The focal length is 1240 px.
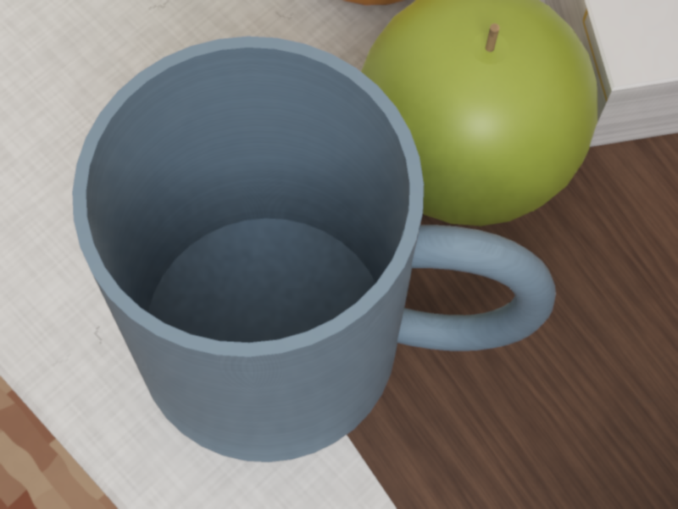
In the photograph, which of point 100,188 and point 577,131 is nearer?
point 100,188

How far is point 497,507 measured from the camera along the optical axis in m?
0.351

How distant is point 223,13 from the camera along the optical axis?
410mm

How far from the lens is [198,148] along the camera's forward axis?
1.066 feet

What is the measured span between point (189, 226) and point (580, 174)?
12.4cm

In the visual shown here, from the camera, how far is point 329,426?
1.099 ft

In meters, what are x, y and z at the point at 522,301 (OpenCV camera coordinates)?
(0.044, 0.011, 0.301)

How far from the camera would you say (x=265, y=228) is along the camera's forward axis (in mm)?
377

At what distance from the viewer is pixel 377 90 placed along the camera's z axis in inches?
11.11

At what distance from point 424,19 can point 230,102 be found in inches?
2.59

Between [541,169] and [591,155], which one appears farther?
[591,155]

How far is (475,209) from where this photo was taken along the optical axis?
34.6cm

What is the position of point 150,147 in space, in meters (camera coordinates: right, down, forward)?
(-0.047, -0.026, 0.307)

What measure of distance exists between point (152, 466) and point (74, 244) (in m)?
0.073

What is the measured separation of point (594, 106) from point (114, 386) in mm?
159

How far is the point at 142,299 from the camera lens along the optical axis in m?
0.356

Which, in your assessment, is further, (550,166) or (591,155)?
(591,155)
